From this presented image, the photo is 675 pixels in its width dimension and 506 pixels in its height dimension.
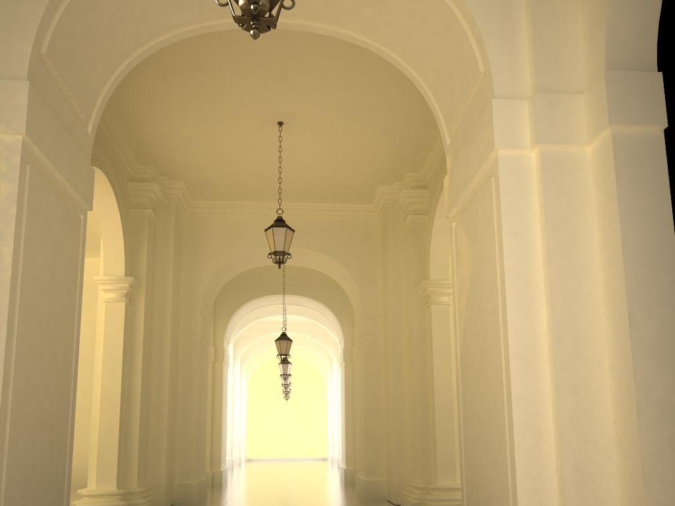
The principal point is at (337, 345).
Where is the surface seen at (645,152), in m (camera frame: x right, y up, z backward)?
(2.24, 1.40, -4.21)

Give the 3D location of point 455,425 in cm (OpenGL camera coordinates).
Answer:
(224, -153, -1098)

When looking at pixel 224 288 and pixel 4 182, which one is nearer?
pixel 4 182

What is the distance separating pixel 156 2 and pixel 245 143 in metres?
5.04

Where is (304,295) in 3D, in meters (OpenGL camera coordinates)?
(-0.99, 1.51, -17.56)

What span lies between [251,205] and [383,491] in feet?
22.8

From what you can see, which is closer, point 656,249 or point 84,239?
point 656,249

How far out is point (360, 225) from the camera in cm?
1332

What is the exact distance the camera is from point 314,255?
13.5 meters

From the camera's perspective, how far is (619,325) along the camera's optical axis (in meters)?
4.10

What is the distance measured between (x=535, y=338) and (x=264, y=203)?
974cm

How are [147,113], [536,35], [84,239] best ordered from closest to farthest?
[536,35] → [84,239] → [147,113]

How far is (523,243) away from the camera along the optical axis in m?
4.45

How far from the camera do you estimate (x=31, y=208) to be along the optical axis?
441cm

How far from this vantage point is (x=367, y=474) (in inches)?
490

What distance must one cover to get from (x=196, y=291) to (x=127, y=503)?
4.86 m

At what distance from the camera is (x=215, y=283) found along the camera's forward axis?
44.4ft

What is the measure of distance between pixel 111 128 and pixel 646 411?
9197mm

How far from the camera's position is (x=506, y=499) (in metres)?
4.34

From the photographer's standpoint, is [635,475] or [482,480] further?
[482,480]

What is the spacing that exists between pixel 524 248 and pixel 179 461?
31.6ft

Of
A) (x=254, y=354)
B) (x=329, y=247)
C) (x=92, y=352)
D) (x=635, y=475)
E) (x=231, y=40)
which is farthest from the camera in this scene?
(x=254, y=354)

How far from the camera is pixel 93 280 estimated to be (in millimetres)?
17120
